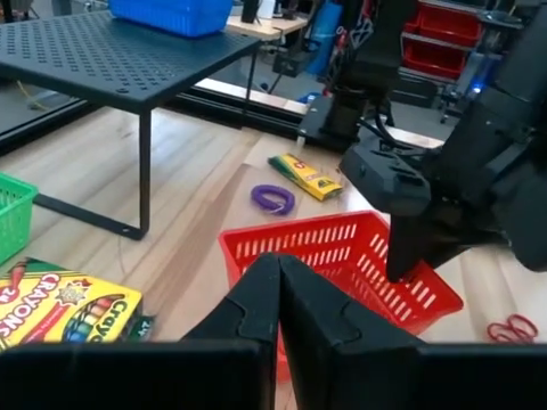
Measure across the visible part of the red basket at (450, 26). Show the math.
True span ~ 53.4 cm
Edge pixels: (421, 20), (480, 32)
Apparent span = sqrt((480 - 421)**2 + (32 - 20)**2) = 60 px
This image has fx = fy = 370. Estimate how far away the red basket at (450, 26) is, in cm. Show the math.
Depth = focal length * true span / apparent span = 370 * 53.4 / 60 = 329.3 cm
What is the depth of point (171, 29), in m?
0.443
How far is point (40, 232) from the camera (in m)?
0.335
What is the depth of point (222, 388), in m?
0.035
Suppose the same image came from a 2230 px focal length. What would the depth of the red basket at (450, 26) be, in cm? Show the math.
Depth = focal length * true span / apparent span = 2230 * 53.4 / 60 = 1984.7 cm
